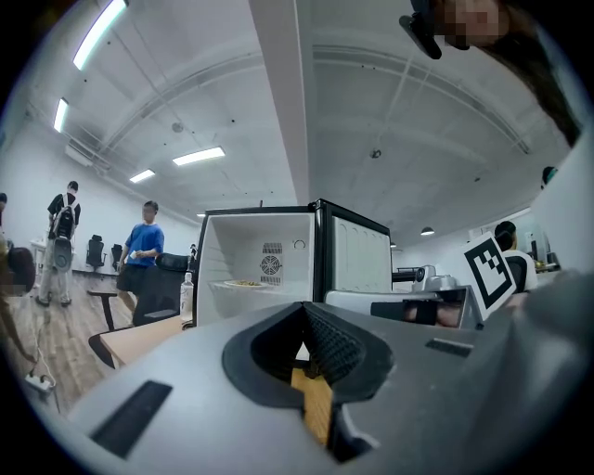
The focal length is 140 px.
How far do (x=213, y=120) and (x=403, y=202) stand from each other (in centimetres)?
561.9

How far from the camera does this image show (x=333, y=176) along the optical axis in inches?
133.48

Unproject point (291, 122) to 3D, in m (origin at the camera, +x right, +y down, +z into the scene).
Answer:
(-0.050, -0.933, 0.967)

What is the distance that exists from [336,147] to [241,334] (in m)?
3.266

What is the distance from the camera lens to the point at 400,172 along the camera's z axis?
2893 millimetres

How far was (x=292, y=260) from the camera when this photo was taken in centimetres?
58.0

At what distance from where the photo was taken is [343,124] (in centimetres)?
209.0

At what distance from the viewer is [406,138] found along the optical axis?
2.057 metres

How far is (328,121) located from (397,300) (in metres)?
2.926

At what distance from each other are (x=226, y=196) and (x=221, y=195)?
20.0 centimetres

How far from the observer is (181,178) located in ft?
10.954

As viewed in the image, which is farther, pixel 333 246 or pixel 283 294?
pixel 283 294

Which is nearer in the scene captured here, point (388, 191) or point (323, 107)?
point (323, 107)

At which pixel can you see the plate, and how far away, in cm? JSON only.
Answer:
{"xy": [244, 284], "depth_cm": 41.5}

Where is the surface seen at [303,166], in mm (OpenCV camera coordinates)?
(71, -828, 1560)

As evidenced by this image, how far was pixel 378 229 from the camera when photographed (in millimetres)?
502

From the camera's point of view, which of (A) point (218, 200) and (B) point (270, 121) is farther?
(A) point (218, 200)

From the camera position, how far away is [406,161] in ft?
8.438
